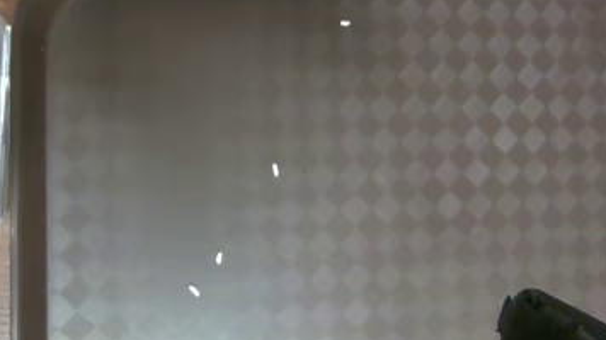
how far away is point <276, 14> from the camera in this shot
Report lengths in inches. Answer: Approximately 11.3 in
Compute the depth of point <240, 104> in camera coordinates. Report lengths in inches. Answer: Approximately 11.1 in
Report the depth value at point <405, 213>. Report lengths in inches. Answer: Approximately 12.1 in
